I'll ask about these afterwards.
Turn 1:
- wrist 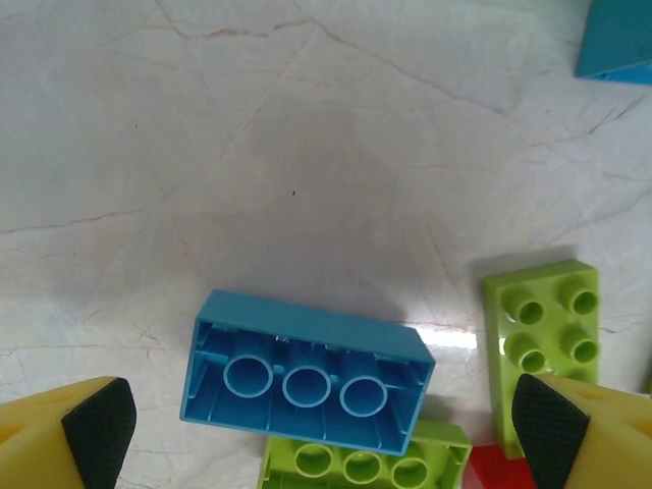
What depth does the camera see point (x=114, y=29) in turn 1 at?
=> It's 4.1in away.
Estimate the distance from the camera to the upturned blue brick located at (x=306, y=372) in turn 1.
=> 4.5in, roughly.
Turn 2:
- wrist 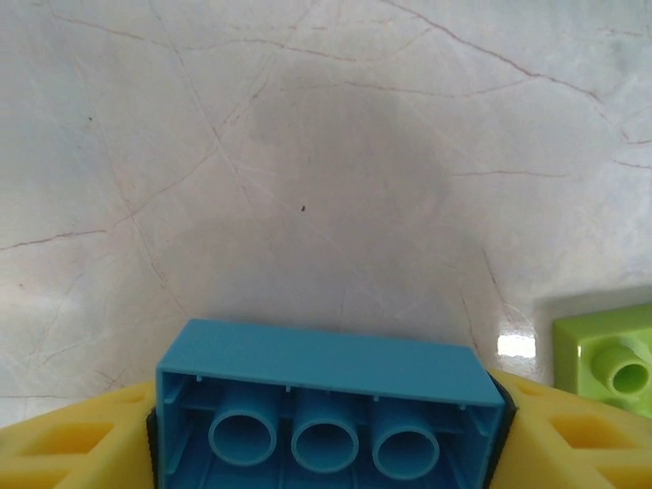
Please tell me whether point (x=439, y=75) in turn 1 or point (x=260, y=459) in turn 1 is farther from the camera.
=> Point (x=260, y=459) in turn 1 lies farther out.
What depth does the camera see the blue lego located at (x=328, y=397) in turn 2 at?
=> About 3.0in.
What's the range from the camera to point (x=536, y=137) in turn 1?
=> Around 4.6in.
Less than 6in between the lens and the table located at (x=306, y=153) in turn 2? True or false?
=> true
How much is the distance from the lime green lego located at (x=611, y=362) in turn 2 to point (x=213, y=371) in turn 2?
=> I'd say 3.2in.
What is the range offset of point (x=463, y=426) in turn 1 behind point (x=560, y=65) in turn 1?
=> Approximately 1.1in.
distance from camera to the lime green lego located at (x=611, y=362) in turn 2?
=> 3.3in or so.
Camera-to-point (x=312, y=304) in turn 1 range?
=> Its depth is about 4.9in.
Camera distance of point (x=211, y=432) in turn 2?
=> Around 2.8in.
